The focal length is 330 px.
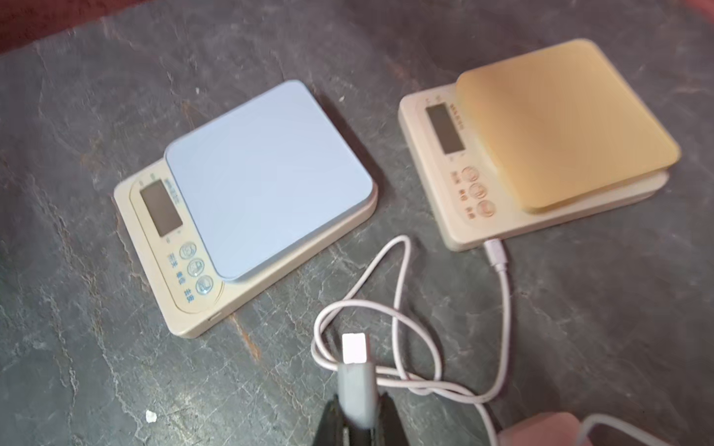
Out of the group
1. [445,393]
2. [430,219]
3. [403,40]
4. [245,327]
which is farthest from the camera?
[403,40]

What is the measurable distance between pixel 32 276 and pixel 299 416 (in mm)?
238

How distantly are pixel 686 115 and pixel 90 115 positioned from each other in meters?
0.551

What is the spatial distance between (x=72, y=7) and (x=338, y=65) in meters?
0.341

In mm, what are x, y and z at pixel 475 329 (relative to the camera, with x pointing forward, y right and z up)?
(232, 83, -70)

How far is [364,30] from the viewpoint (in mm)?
357

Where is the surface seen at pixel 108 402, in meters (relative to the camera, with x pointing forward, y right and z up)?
(0.217, -0.169, -0.114)

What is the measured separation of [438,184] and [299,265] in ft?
0.395

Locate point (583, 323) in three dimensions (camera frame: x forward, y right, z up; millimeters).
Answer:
(232, 158, -66)

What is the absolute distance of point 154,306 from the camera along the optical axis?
244 millimetres

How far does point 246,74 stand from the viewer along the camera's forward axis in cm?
33.6

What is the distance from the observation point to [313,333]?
23.3cm

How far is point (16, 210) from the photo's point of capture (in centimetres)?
28.0

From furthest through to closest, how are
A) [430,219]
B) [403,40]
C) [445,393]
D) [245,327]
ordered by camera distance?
[403,40]
[430,219]
[245,327]
[445,393]

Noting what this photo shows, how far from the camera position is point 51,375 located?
0.225 meters

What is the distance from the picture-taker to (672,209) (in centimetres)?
26.5

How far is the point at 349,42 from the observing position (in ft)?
1.148

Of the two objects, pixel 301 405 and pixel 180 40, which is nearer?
pixel 301 405

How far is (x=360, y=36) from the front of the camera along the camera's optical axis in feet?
1.159

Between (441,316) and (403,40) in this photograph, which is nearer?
(441,316)

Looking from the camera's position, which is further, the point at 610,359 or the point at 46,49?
the point at 46,49

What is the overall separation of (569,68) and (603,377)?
221 millimetres

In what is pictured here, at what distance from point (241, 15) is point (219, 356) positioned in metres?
0.337
